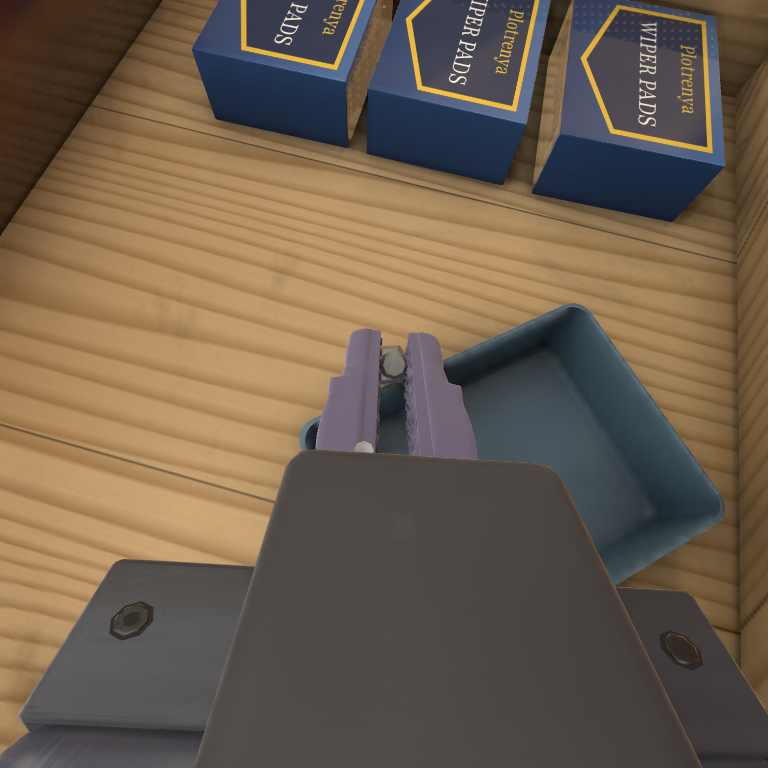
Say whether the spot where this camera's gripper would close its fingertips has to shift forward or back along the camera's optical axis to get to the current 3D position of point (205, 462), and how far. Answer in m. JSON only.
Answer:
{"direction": "forward", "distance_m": 0.076}

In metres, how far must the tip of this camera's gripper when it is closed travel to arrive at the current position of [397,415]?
0.091

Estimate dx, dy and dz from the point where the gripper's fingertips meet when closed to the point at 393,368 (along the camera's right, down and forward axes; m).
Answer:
(0.000, 0.007, -0.018)

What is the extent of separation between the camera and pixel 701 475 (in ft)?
0.669

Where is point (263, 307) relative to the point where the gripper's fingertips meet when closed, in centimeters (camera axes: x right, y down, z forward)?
(-7.8, -3.5, 11.0)

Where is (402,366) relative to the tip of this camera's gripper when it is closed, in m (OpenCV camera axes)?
(0.003, 0.006, -0.018)

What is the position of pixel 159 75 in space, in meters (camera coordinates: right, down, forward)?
(-0.170, -0.233, 0.341)

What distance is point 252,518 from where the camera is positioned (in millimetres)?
236

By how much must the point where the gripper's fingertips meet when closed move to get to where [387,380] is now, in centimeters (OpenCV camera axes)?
(-0.2, 1.1, 2.8)

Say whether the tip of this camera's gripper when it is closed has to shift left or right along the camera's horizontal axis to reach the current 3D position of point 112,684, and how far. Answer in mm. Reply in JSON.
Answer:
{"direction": "left", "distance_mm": 32}

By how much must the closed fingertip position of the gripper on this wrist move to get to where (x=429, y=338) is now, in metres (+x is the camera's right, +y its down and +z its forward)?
(0.013, -0.004, -0.010)

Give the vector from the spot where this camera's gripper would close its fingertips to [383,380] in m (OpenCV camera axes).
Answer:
(-0.004, 0.011, 0.027)

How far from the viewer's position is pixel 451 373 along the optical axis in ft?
0.777

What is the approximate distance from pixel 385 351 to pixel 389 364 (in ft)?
0.149

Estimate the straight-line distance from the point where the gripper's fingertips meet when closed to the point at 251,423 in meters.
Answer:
0.120

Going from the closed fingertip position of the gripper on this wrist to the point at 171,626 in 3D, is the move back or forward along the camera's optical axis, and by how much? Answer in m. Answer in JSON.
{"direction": "back", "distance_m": 0.114}

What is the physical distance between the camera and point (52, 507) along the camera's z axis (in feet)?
0.765

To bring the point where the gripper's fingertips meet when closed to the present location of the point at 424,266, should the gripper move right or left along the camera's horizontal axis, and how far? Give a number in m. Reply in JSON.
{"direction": "right", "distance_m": 0.023}
